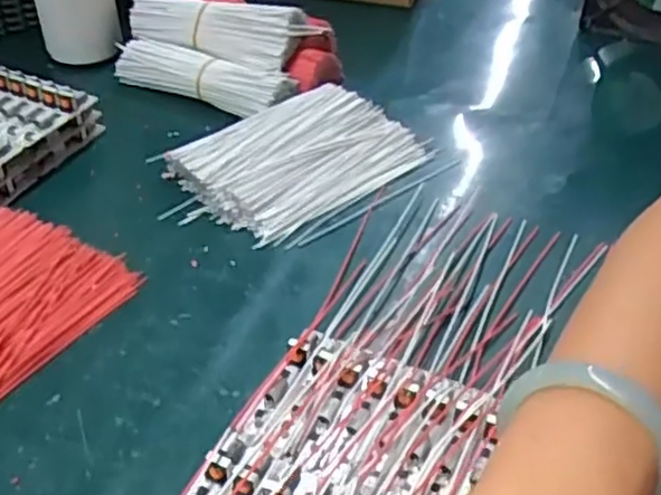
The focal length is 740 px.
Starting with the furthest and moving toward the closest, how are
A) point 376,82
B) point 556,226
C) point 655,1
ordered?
point 655,1 > point 376,82 > point 556,226

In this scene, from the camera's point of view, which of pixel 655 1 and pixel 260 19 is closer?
pixel 260 19

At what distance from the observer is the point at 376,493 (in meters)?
0.32

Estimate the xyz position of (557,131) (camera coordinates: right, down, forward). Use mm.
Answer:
(173, -88, 567)

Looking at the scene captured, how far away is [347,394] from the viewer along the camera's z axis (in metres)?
0.35

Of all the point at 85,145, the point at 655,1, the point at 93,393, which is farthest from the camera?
the point at 655,1

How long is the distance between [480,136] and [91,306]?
0.30 meters

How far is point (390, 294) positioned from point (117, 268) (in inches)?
6.19

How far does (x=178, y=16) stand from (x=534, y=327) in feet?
1.21

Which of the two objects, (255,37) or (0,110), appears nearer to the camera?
(0,110)

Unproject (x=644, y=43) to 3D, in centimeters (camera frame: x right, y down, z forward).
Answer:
(27.8, -18.1, 66.1)

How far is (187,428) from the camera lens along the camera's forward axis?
0.35 meters

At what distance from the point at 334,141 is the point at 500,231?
132 millimetres

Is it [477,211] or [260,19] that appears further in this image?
[260,19]

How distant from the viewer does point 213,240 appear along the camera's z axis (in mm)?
451

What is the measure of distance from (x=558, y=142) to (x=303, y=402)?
0.31 m

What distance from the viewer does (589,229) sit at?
1.513 ft

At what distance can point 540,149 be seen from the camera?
540mm

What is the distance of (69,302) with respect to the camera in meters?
0.40

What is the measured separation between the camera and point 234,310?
40.7 centimetres

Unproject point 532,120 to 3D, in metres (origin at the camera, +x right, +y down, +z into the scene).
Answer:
(0.157, -0.099, 0.577)

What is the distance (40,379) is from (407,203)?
0.25 metres

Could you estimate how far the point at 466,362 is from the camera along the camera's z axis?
0.38 meters
